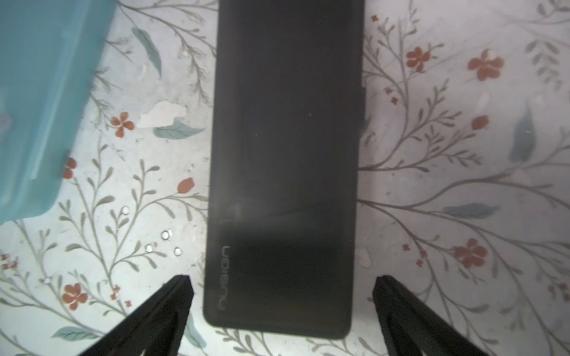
Is the translucent blue pencil case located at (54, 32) to your left, gripper-wise?
=> Yes
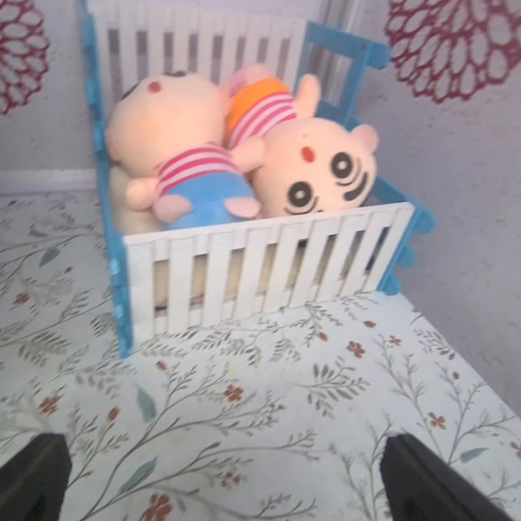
Is the blue-and-white slatted crate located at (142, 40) to your left, gripper-wise?
=> Yes
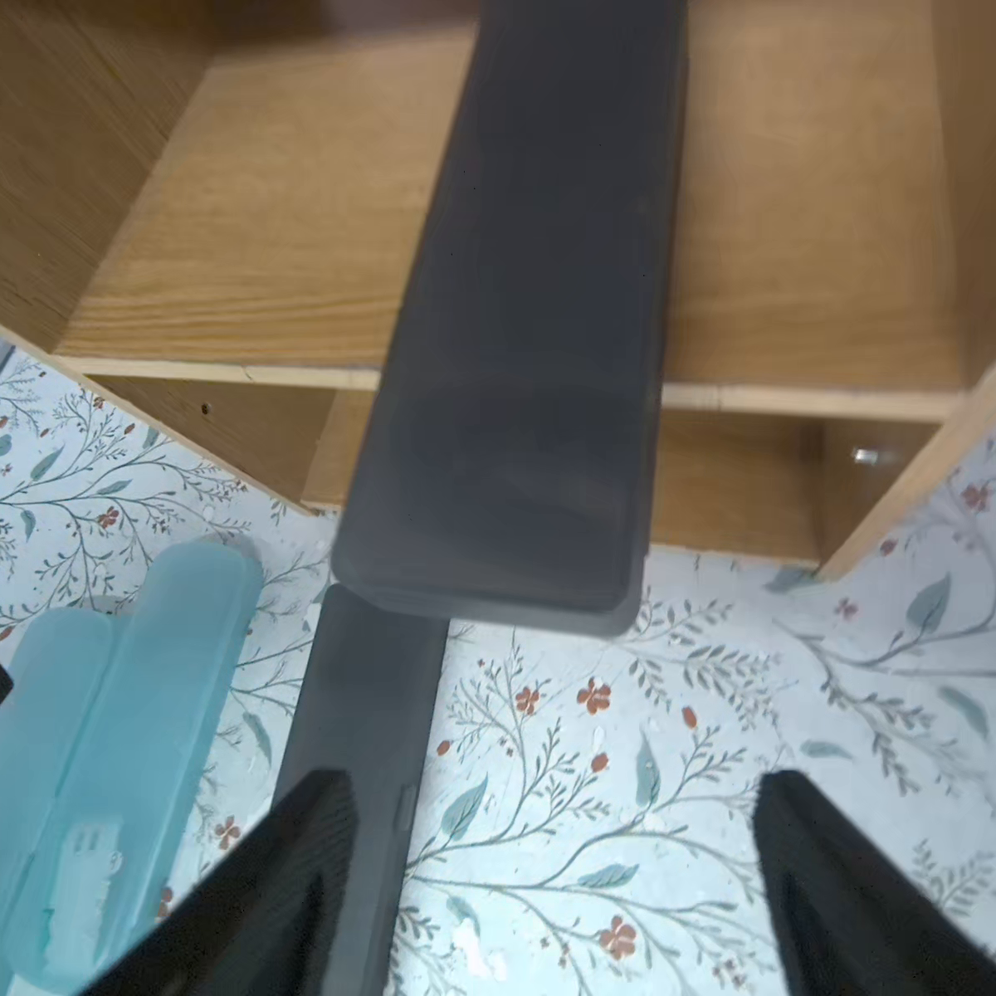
Is the translucent blue pencil case located at (47, 862) to your left, gripper-wise?
=> Yes
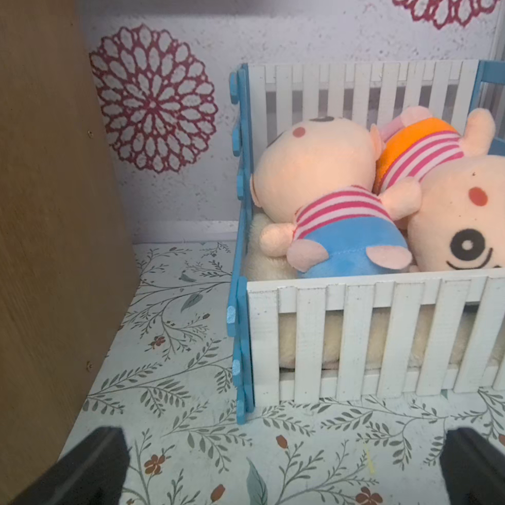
Is the blue-and-white slatted crate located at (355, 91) to your left, gripper-wise?
=> No
